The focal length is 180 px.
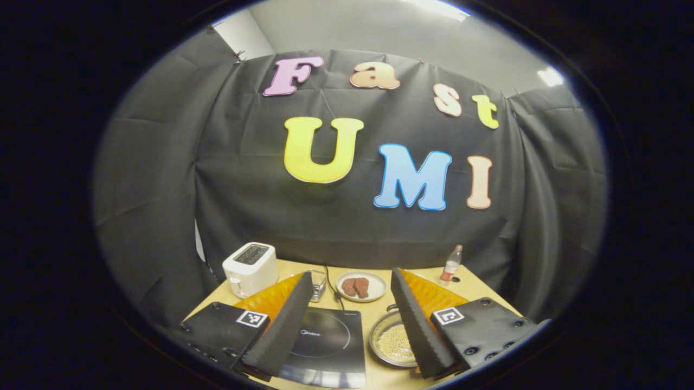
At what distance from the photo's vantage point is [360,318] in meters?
0.434

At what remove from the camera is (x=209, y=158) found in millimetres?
700

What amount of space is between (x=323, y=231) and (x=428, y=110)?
867 millimetres

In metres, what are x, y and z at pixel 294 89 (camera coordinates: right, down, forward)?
(-0.274, -0.636, 0.685)

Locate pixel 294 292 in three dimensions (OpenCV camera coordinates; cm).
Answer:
(-3.8, 7.5, 10.1)

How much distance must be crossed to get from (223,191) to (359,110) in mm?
833

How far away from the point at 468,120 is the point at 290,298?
1.104m

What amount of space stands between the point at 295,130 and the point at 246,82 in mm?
518

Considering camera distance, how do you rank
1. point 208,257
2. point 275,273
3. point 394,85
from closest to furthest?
point 275,273 → point 394,85 → point 208,257

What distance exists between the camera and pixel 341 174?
2.463ft

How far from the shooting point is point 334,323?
399mm

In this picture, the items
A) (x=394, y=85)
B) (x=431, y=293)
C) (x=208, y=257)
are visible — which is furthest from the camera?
(x=208, y=257)

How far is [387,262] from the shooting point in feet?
2.748

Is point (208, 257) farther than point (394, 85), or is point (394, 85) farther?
point (208, 257)

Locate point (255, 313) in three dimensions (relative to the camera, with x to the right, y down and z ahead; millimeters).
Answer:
(-52, 72, 64)

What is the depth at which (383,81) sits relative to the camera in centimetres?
69.5

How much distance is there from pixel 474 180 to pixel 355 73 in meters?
0.916

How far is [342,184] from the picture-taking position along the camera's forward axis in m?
0.759

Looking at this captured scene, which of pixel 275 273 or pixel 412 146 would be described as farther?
pixel 412 146

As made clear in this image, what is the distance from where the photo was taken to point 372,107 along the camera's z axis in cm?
70.9

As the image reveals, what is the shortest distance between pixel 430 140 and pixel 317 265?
2.994 feet

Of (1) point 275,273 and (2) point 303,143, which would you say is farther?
(2) point 303,143

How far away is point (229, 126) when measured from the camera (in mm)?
677
